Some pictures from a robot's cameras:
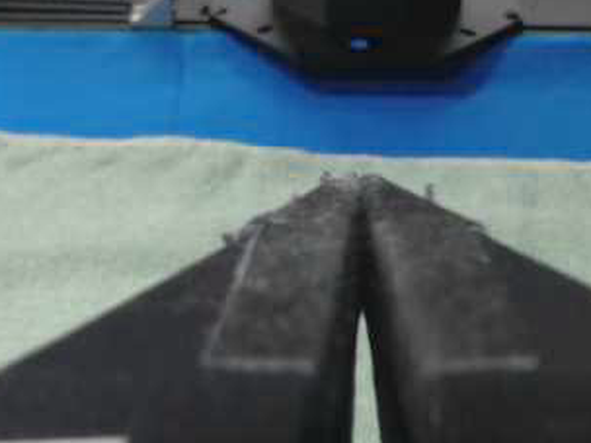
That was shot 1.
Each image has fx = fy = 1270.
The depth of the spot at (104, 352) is 0.10 meters.
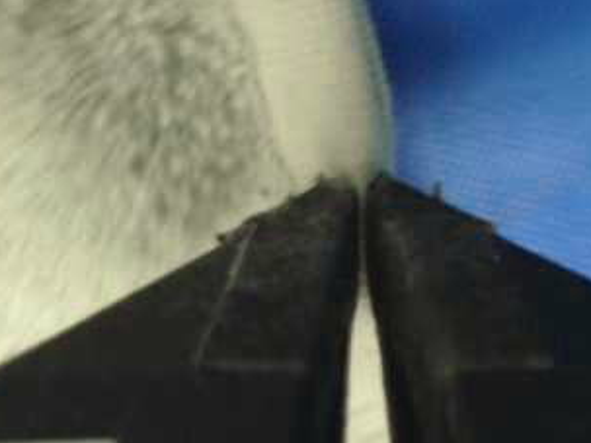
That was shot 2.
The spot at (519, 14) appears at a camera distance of 0.16 meters.
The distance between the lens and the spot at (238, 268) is 0.12 meters.
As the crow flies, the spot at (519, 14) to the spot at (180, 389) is 0.09 meters.
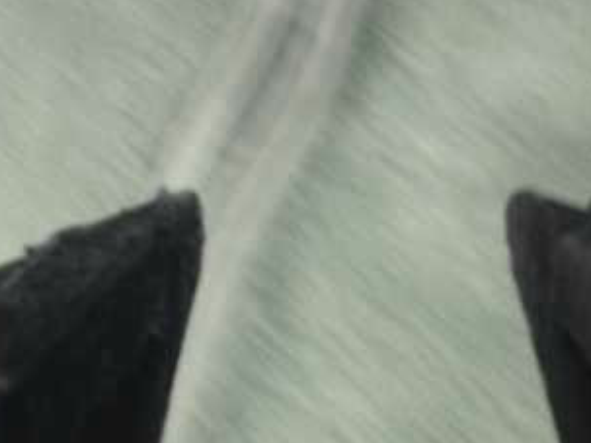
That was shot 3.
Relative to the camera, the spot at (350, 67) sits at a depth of 0.26 meters.
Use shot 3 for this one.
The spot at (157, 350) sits 0.13 meters from the camera.
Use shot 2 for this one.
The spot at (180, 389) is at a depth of 0.09 meters.
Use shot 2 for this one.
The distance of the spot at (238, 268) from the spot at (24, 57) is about 0.06 meters.
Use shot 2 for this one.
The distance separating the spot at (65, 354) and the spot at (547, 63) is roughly 0.09 meters.
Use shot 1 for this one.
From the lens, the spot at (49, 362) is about 0.09 meters away.
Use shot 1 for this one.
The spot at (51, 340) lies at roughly 0.10 meters from the camera.
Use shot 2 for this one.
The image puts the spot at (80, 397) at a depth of 0.09 meters.
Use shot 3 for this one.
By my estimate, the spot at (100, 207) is 0.26 meters from the camera.
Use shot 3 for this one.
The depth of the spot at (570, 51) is 0.25 meters.
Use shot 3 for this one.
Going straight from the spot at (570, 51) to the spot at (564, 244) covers 0.13 meters.
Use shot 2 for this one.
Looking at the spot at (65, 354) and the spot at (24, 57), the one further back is the spot at (24, 57).
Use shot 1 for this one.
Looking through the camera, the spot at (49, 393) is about 0.09 meters away.
